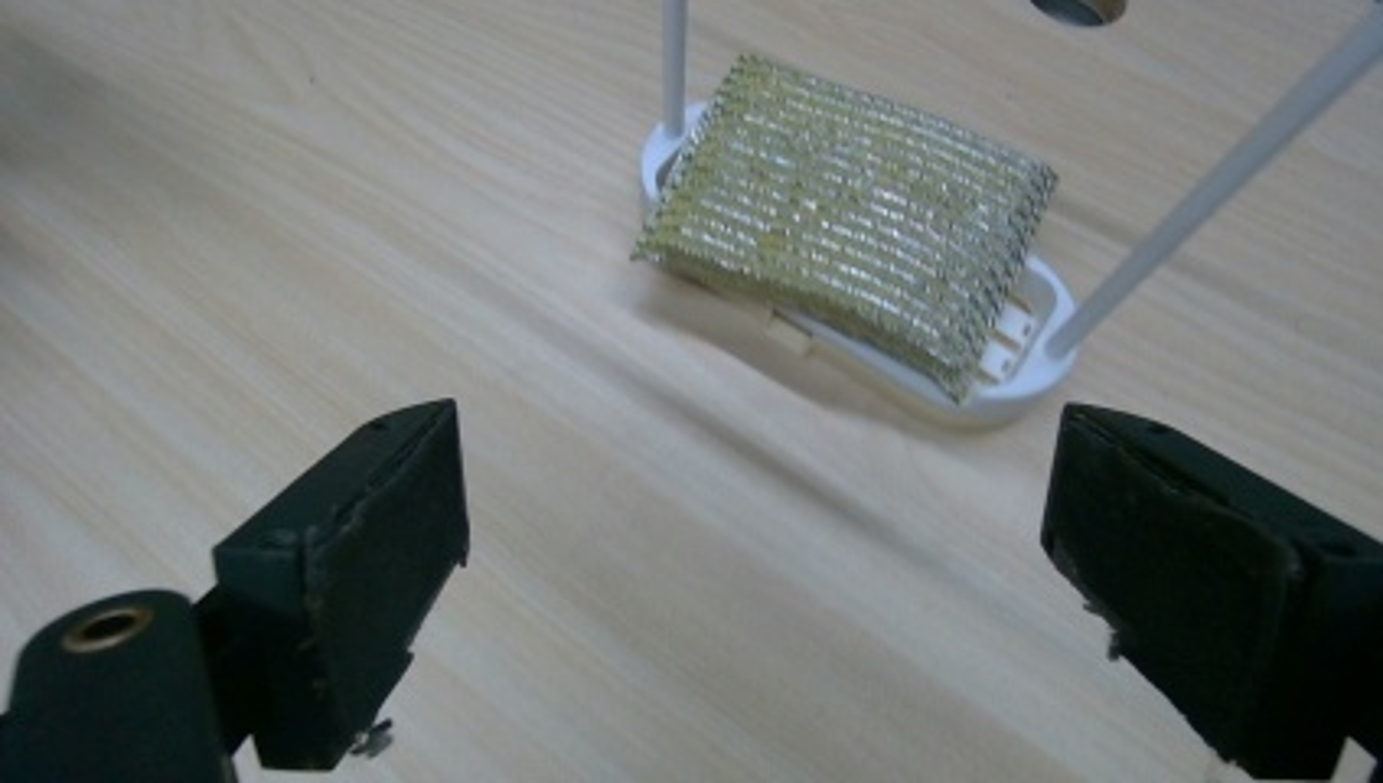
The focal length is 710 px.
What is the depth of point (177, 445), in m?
0.240
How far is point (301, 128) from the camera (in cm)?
30.4
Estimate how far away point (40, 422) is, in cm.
24.3
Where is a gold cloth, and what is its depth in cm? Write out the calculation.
Position in the image: (846, 210)
Opposite edges: (687, 144), (1013, 287)
Size in the image = √((1013 - 687)² + (287 - 144)²) = 356 px
Actual size ≈ 12.5 cm
Depth = focal length · actual size / size in the image = 710 · 12.5 / 356 = 24.9 cm
